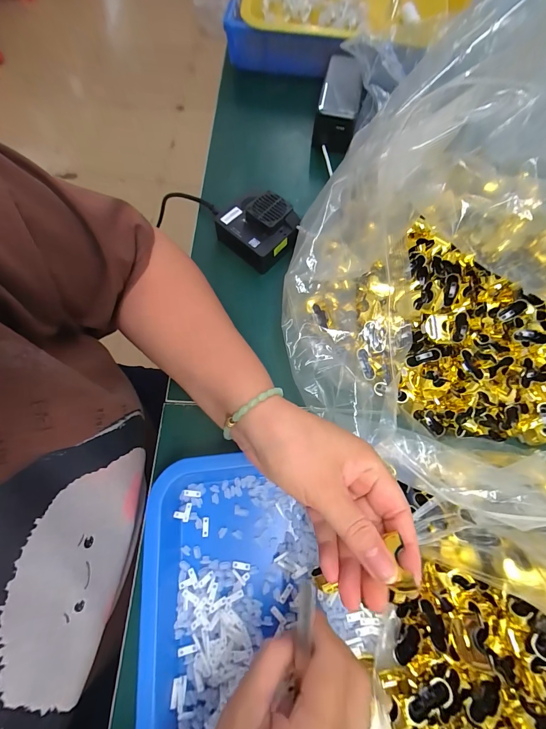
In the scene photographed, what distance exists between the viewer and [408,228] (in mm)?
304

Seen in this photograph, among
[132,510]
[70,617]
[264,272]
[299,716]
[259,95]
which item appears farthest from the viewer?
[259,95]

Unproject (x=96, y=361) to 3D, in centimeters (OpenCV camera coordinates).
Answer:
(-14.5, -0.4, 25.5)

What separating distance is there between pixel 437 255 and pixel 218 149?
0.419 metres

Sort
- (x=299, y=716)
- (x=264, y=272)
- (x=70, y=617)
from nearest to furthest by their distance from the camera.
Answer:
(x=299, y=716) → (x=70, y=617) → (x=264, y=272)

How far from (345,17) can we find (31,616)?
72.4 cm

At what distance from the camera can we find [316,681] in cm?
18.0

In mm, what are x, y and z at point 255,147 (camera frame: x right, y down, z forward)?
(-28, -366, 493)

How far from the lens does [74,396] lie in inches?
7.40

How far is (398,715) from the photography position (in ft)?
0.712

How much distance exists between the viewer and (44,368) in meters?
0.168

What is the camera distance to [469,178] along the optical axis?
285mm

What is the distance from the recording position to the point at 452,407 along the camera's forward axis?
0.953 feet

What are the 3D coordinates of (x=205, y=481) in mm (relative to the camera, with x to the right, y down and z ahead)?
(-60, 102, 284)

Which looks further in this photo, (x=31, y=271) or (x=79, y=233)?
(x=79, y=233)

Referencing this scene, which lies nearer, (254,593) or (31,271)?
(31,271)

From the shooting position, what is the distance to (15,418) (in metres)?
0.174

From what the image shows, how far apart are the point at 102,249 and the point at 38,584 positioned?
0.701 feet

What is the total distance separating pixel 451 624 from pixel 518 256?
321mm

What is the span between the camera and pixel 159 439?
30.4 cm

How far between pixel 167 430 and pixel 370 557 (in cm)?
20.3

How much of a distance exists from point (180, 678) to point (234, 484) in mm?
133

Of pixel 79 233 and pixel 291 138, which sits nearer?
pixel 79 233
